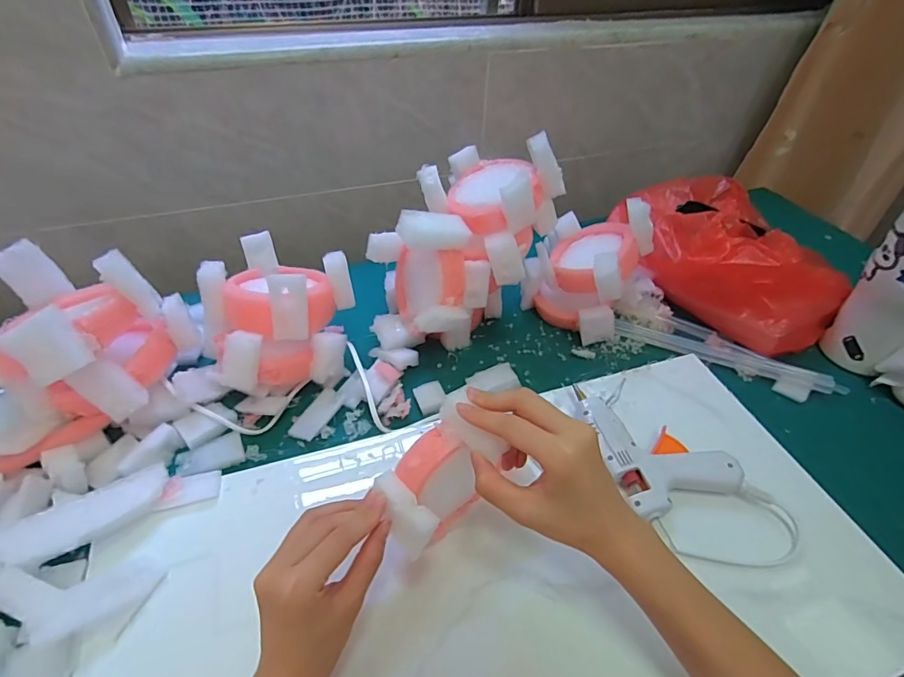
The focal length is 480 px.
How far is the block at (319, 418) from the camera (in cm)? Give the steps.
Edge pixels: (338, 394), (295, 438)
True size ≈ 6.0 cm
Size in pixels = sqrt((338 - 295)^2 + (438 - 394)^2) = 62 px
Distance from the camera = focal length * true size / size in pixels = 480 * 6.0 / 62 = 46.5 cm
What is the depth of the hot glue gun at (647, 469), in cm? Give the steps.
Edge pixels: (574, 416), (742, 488)
True size ≈ 17.1 cm
Size in pixels = sqrt((742 - 574)^2 + (488 - 416)^2) = 183 px
Distance from the camera = focal length * true size / size in pixels = 480 * 17.1 / 183 = 44.9 cm
